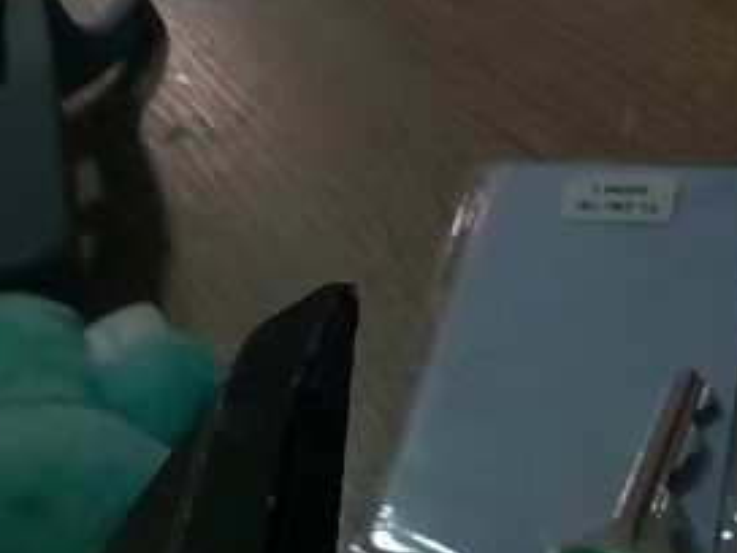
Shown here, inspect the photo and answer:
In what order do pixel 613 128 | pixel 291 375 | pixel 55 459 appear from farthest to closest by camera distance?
pixel 613 128 → pixel 55 459 → pixel 291 375

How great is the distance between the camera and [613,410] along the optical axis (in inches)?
6.94

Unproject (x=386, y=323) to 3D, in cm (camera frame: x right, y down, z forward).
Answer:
(0.4, 0.9, 20.8)

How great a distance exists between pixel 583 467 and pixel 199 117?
145mm

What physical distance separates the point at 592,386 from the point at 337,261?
0.065m

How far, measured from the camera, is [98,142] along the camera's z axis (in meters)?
0.284

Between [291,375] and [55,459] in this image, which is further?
[55,459]

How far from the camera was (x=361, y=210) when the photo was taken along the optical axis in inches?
9.13

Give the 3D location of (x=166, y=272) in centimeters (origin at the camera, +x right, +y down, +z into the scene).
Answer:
(-4.3, -0.1, 24.2)

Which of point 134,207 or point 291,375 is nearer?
point 291,375

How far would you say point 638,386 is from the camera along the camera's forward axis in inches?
6.98

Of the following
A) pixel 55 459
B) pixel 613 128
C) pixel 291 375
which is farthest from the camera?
pixel 613 128

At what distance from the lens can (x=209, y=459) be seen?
0.082 m

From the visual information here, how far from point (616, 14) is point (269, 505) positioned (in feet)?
0.642

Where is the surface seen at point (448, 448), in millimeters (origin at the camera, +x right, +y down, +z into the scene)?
(14, 28, 184)

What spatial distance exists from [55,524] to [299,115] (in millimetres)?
134

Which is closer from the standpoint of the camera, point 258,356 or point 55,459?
point 258,356

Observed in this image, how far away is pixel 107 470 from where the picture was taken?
6.23 inches

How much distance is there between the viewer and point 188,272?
0.239 metres

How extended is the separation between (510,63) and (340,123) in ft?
0.138

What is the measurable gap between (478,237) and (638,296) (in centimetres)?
3.7

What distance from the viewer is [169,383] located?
182 millimetres

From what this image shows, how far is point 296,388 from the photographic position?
0.089m
